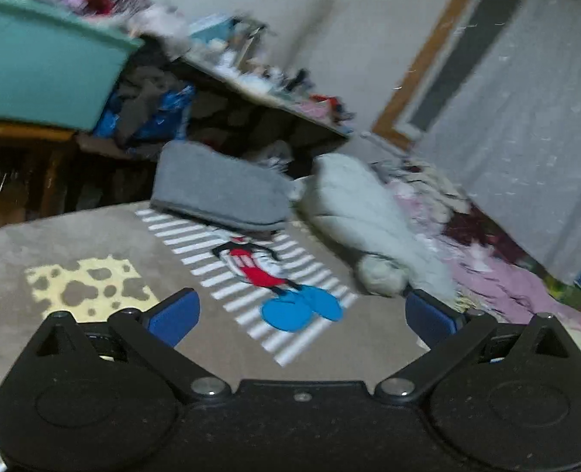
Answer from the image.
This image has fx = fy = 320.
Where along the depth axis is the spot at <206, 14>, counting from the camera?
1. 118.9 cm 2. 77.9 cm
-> 1.
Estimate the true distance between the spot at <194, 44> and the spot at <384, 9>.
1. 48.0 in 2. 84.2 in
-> 1.
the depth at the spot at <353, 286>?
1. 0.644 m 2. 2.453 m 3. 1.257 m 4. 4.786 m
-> 1.
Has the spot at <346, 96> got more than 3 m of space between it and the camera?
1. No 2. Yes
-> 1.
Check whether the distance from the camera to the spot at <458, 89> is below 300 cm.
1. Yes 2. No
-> 1.
